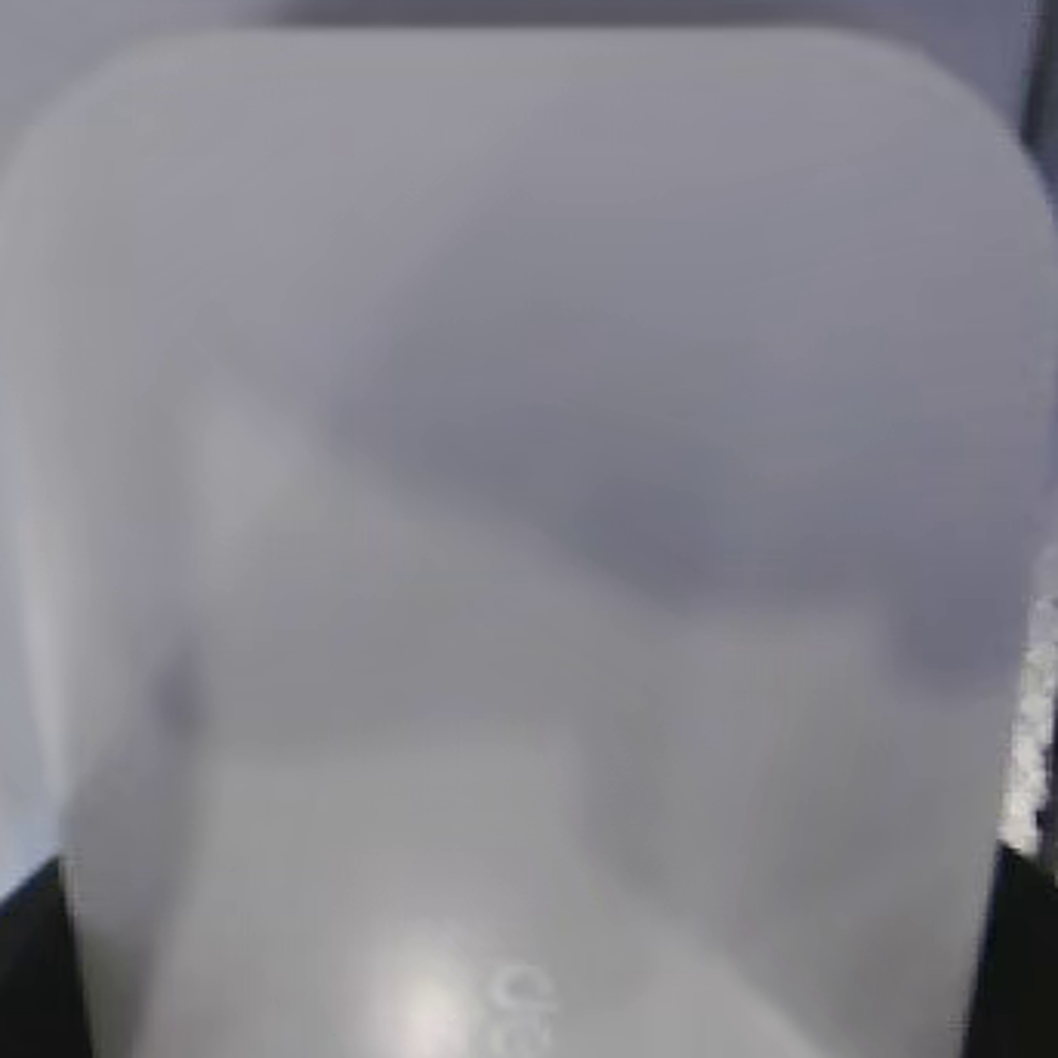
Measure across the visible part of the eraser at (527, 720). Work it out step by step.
Physical span ≈ 5.9 cm
Endpoints: (47, 720), (1010, 720)
Span in pixels = 1010 − 47 = 963 px
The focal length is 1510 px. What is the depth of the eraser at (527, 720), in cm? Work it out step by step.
Distance = focal length × physical span / span in pixels = 1510 × 5.9 / 963 = 9.3 cm
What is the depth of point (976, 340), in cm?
8.5
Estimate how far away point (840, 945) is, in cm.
9.9
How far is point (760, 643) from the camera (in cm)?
9.1
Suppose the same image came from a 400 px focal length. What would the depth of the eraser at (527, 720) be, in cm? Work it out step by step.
Distance = focal length × physical span / span in pixels = 400 × 5.9 / 963 = 2.5 cm
